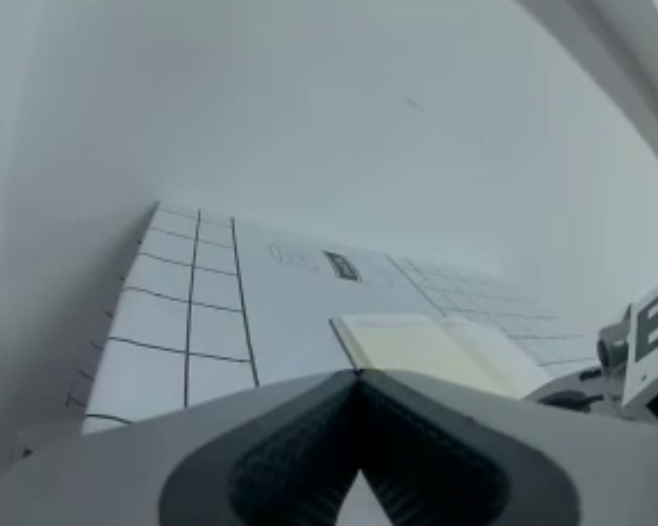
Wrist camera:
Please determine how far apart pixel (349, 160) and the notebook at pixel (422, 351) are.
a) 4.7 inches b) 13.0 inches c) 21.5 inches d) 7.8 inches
b

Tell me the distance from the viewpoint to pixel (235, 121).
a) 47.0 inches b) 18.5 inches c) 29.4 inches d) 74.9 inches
b

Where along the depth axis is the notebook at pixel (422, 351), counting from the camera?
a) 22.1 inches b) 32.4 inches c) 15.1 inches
c

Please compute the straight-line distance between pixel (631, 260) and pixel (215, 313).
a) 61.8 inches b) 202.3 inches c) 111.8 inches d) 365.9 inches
a

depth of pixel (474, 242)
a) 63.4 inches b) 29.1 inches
b

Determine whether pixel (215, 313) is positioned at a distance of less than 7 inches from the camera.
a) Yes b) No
b

